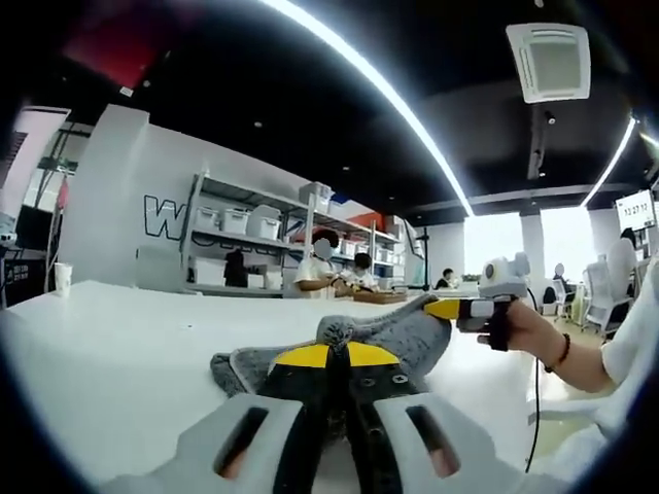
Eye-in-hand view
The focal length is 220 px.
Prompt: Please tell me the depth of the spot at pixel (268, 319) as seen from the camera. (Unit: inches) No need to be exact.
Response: 25 inches

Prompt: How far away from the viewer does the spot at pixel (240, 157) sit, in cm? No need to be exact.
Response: 280 centimeters

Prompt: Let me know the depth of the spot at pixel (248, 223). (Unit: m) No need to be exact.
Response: 2.39 meters

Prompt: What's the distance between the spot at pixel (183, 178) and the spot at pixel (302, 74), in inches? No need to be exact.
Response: 73 inches

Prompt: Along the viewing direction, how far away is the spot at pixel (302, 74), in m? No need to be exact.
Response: 1.70 meters

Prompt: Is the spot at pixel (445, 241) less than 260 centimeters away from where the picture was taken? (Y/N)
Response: N

